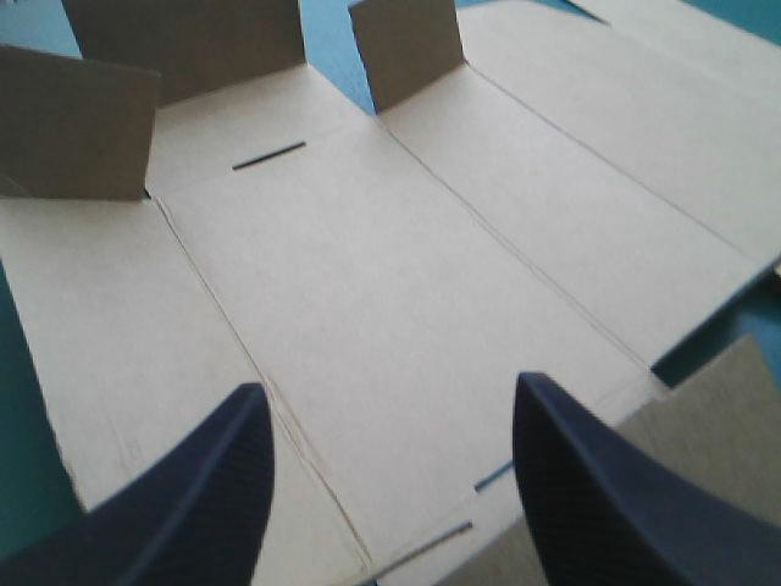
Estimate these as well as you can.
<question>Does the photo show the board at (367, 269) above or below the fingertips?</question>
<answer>above</answer>
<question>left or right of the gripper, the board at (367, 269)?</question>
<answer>left</answer>
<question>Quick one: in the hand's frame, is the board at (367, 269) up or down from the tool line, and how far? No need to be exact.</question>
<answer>down: 7 cm</answer>
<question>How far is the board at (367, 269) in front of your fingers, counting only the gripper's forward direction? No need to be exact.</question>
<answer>25 cm</answer>
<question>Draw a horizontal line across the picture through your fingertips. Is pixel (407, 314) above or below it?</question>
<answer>above</answer>
